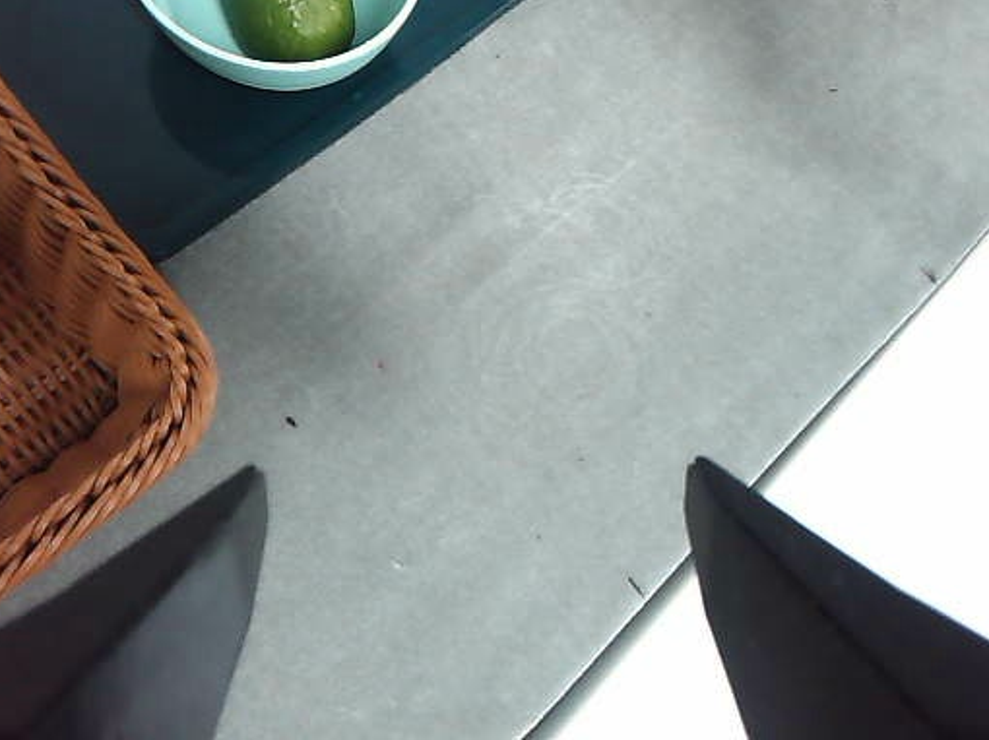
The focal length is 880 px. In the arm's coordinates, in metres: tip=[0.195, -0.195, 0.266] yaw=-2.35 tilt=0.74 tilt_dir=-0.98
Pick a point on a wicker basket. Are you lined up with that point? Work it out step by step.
Wicker basket: pixel (24, 396)
Going straight down, the gripper lands at: (375, 566)
Gap right in the image ≈ -0.135 m
Gap up in the image ≈ 0.061 m
Image right, in the arm's axes = (cos(yaw), sin(yaw)) = (cos(-2.35), sin(-2.35)) = (-0.703, -0.711)
Image up, in the arm's axes = (-sin(yaw), cos(yaw)) = (0.711, -0.703)
Move = gap right * image right + gap up * image up = -0.135 * (-0.703, -0.711) + 0.061 * (0.711, -0.703) = (0.138, 0.053) m
New position = tip + move = (0.195, -0.195) + (0.138, 0.053) = (0.333, -0.142) m
Length of the move = sqrt(0.138^2 + 0.053^2) = 0.148 m
Lined up (within 0.02 m)? 0.148 >= 0.02, so no
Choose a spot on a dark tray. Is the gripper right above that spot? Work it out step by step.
Dark tray: pixel (169, 140)
Going straight down, the gripper lands at: (375, 566)
Gap right in the image ≈ -0.096 m
Gap up in the image ≈ 0.174 m
Image right, in the arm's axes = (cos(yaw), sin(yaw)) = (cos(-2.35), sin(-2.35)) = (-0.703, -0.711)
Image up, in the arm's axes = (-sin(yaw), cos(yaw)) = (0.711, -0.703)
Move = gap right * image right + gap up * image up = -0.096 * (-0.703, -0.711) + 0.174 * (0.711, -0.703) = (0.191, -0.054) m
New position = tip + move = (0.195, -0.195) + (0.191, -0.054) = (0.386, -0.249) m
Length of the move = sqrt(0.191^2 + (-0.054)^2) = 0.198 m
Lined up (within 0.02 m)? 0.198 >= 0.02, so no
